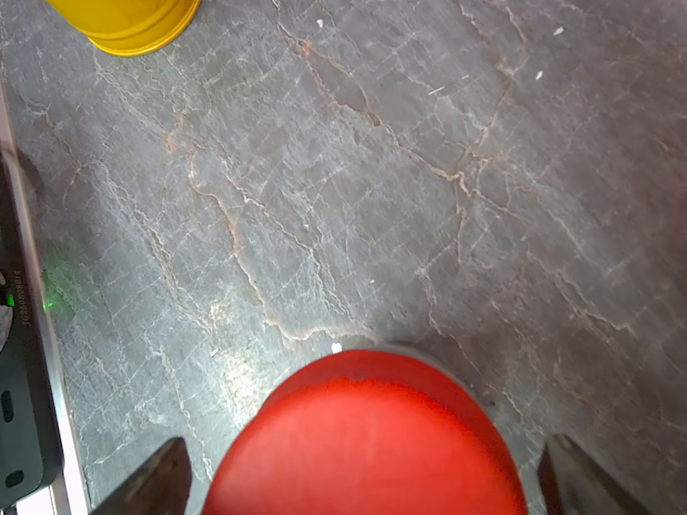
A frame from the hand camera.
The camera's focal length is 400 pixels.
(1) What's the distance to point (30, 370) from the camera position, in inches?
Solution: 9.4 in
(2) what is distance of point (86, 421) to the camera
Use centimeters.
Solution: 23.5 cm
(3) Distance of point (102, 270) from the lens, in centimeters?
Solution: 25.0 cm
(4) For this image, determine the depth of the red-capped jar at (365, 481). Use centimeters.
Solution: 7.8 cm
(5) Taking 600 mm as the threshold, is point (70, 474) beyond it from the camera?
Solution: no
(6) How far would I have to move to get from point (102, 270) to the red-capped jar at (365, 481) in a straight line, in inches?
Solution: 9.0 in
